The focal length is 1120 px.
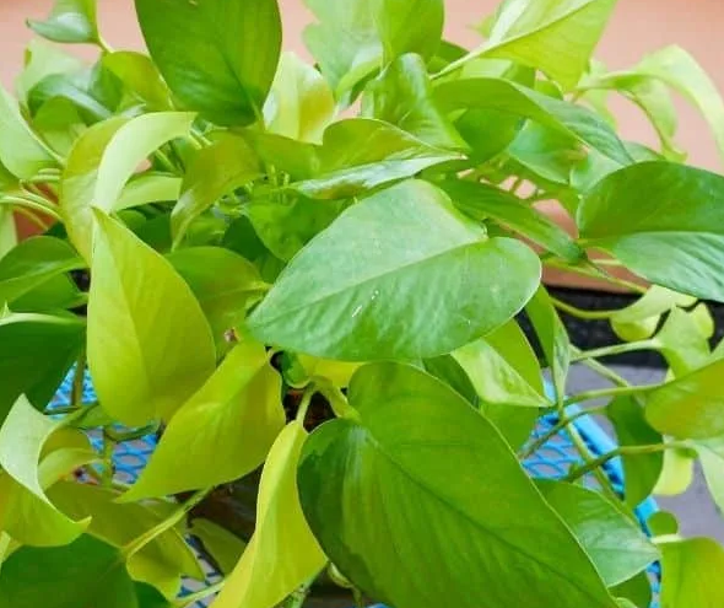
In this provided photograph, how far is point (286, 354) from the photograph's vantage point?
0.49 meters

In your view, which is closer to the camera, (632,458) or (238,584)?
(238,584)

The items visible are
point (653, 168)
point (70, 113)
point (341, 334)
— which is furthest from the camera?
point (70, 113)

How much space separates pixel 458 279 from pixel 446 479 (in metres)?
0.07

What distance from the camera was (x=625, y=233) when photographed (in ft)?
1.47

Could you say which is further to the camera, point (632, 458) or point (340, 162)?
point (632, 458)

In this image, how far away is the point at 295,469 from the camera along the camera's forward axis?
1.33ft

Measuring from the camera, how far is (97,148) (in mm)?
444

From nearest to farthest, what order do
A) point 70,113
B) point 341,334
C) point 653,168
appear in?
point 341,334 → point 653,168 → point 70,113

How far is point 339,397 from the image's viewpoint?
1.45 feet

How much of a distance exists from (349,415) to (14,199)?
209 millimetres

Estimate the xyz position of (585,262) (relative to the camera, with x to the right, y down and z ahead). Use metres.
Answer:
(0.09, -0.02, 0.46)

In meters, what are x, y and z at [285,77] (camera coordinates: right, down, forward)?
(-0.04, -0.10, 0.51)

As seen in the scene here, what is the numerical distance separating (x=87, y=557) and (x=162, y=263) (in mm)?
137

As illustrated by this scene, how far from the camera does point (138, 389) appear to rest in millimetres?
412

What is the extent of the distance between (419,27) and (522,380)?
6.8 inches

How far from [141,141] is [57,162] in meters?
0.10

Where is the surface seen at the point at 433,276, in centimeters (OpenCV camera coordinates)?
(2, -1, 36)

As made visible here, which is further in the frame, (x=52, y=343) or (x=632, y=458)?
(x=632, y=458)

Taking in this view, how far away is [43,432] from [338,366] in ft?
0.38

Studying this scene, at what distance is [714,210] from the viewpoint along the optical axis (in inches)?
16.7

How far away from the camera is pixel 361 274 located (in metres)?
0.35

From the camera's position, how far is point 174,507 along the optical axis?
0.54m
